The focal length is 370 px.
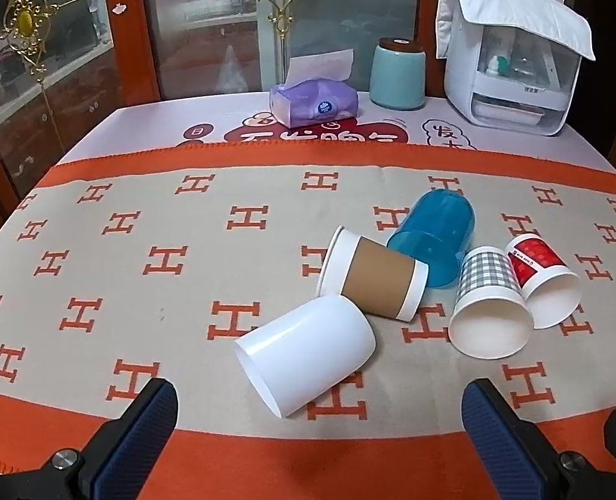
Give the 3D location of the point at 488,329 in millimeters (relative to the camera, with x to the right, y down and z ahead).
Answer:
(153, 65, 279)

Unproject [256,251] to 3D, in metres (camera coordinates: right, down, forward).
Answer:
(-0.054, 0.002, 0.384)

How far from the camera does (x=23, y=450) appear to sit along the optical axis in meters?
0.214

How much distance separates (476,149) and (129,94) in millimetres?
765

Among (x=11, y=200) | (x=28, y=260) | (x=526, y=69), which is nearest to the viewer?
(x=28, y=260)

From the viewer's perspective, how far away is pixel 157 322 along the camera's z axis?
31.9 centimetres

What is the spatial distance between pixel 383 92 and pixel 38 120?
1350 millimetres

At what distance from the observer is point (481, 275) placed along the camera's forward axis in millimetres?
277

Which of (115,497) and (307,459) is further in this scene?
(307,459)

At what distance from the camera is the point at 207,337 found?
0.307 meters

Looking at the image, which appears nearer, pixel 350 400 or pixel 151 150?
pixel 350 400

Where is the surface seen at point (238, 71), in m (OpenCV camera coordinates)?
(-0.159, -0.413, 0.767)

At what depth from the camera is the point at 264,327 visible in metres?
0.252

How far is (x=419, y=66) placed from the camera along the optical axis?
61.4 cm

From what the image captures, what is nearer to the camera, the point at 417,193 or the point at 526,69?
the point at 417,193

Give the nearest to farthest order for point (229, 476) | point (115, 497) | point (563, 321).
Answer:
point (115, 497), point (229, 476), point (563, 321)

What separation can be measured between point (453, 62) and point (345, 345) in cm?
63.0

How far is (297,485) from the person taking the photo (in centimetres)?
21.5

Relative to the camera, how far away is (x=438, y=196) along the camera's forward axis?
0.362 m

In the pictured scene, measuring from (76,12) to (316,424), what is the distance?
84.74 inches

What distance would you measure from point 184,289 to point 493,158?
0.506 m

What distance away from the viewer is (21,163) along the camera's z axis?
111.1 cm

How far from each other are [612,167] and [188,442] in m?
0.865
